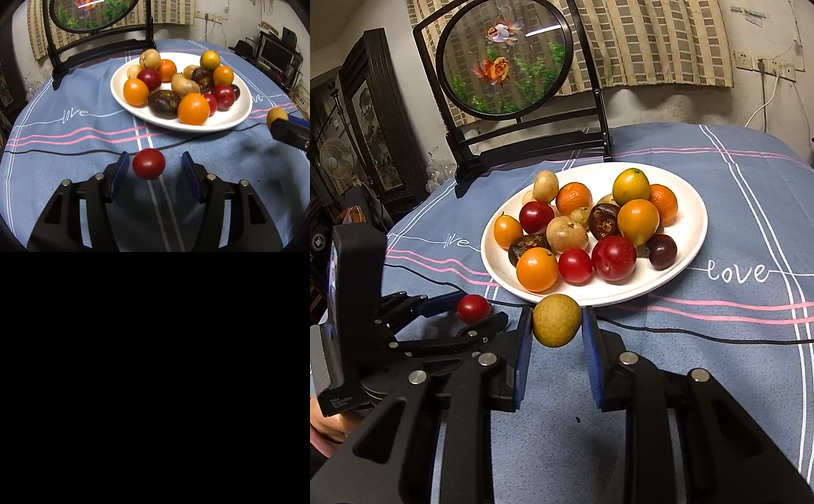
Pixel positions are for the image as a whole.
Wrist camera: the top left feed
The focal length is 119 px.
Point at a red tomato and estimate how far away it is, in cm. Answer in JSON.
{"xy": [148, 164], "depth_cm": 10.2}
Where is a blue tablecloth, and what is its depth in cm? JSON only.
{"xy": [67, 174], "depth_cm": 11.0}
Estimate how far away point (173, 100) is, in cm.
14.8
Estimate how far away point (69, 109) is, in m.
0.180
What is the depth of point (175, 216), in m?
0.089
